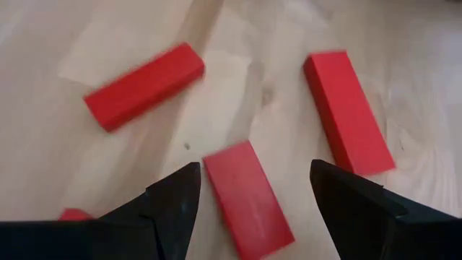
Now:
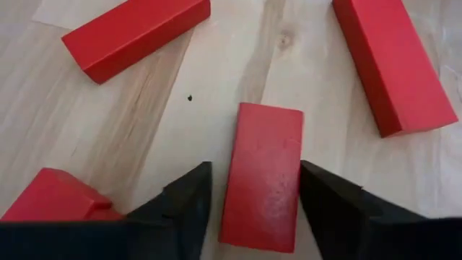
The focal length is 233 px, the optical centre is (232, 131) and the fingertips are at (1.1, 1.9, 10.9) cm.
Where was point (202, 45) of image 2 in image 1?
[198, 99]
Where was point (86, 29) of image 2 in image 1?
[106, 91]
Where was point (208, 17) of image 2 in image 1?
[204, 77]
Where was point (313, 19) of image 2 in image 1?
[288, 79]
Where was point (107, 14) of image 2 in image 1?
[124, 78]
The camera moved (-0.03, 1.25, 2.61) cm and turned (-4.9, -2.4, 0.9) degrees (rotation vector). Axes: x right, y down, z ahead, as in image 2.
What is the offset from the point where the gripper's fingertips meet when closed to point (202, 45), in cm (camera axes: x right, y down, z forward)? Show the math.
Same point in image 1: (198, 99)
Lens distortion: small
With the camera's turn undone = (198, 99) rotated by (4.9, 2.4, -0.9) degrees = (207, 79)
Parallax in y = 79 - 45 = 34 px
Pixels from centre = 79 - 131 = -52 px
Depth = (focal length * move down - pixels from centre * move ahead) / parallax = (233 * 1.25 - (-52) * 2.61) / 34 = (291.25 - (-135.72)) / 34 = 426.97 / 34 = 12.6 cm
Right of the camera = (x - centre x) * depth / focal length = (202 - 232) * 12.6 / 233 = -1.6 cm
Down from the camera = (y - centre y) * depth / focal length = (45 - 131) * 12.6 / 233 = -4.7 cm
From the fingertips = (right, down, depth) - fingertips = (-1.6, -4.7, 12.6) - (1.1, 1.9, 10.9) = (-2.7, -6.6, 1.7) cm
Between the fingers? no
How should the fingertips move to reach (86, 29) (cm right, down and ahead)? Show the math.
Same point in image 1: (106, 91)
Lens distortion: small
With the camera's turn undone = (106, 91) rotated by (4.9, 2.4, -0.9) degrees = (115, 73)
Parallax in y = 73 - 29 = 44 px
Pixels from centre = 73 - 131 = -58 px
Depth = (focal length * move down - pixels from centre * move ahead) / parallax = (233 * 1.25 - (-58) * 2.61) / 44 = (291.25 - (-151.38)) / 44 = 442.63 / 44 = 10.1 cm
Right of the camera = (x - centre x) * depth / focal length = (86 - 232) * 10.1 / 233 = -6.3 cm
Down from the camera = (y - centre y) * depth / focal length = (29 - 131) * 10.1 / 233 = -4.4 cm
From the fingertips = (right, down, depth) - fingertips = (-6.3, -4.4, 10.1) - (1.1, 1.9, 10.9) = (-7.4, -6.3, -0.8) cm
Between the fingers? no
